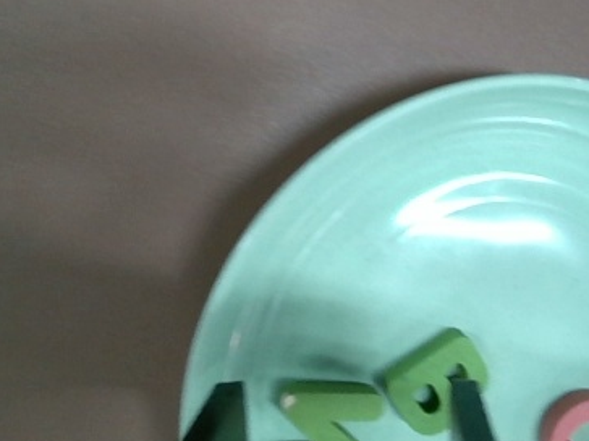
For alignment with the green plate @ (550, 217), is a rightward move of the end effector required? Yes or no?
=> Yes.
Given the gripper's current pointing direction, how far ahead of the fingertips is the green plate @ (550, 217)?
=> Roughly 0.041 meters ahead of the tips.
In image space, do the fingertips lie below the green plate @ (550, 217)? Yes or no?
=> Yes.
